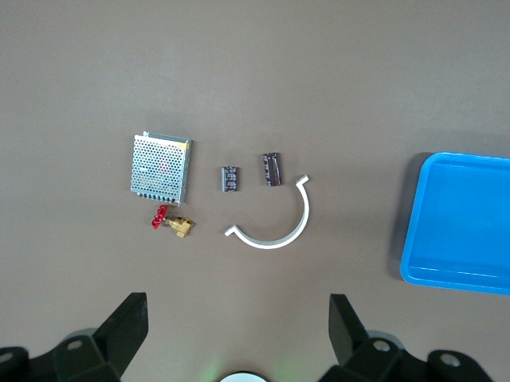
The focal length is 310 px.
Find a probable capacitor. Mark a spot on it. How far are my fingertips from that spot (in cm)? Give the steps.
Where the fingertips would meet: pixel (238, 311), depth: about 16.4 cm
Probable capacitor: pixel (272, 158), depth: about 58.3 cm
Ahead = object depth - fingertip depth = 58.3 - 16.4 = 41.9 cm
Right of the fingertips: about 3.8 cm
Down from the fingertips: about -12.9 cm
Straight-line distance = sqrt(ahead^2 + right^2 + down^2) = sqrt(41.9^2 + 3.8^2 + (-12.9)^2) = 44.0 cm
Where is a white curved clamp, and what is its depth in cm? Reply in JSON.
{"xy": [285, 240], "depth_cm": 61.5}
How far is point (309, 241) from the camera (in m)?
0.635
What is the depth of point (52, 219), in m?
0.657
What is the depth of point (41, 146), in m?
0.626
